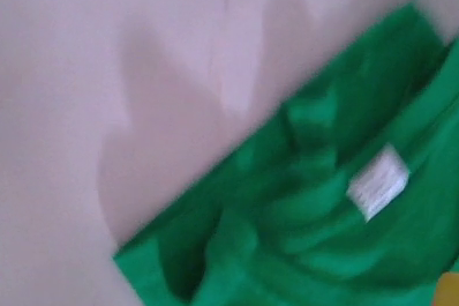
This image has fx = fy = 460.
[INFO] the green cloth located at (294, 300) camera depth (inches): 9.1
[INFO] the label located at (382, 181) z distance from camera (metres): 0.244
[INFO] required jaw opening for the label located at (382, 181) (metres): 0.023
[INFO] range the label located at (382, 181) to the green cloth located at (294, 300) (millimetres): 79
